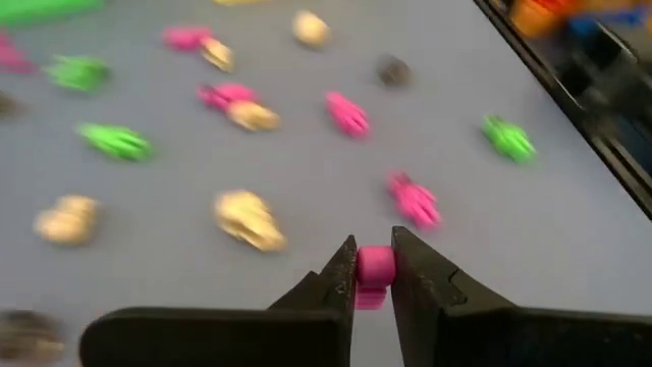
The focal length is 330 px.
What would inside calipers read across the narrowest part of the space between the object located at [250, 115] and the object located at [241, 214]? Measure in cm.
5.4 centimeters
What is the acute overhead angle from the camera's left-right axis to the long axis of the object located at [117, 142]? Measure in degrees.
23 deg
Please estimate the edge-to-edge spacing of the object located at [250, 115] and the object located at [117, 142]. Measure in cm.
5.1 centimeters
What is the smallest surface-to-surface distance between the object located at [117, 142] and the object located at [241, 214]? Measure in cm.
5.5 centimeters
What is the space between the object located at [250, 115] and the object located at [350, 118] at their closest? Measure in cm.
3.3 centimeters
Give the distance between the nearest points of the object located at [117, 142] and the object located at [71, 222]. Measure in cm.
3.0 centimeters
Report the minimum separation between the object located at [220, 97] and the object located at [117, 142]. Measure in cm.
4.6 centimeters
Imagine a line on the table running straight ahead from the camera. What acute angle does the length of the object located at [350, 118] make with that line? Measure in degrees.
38 deg
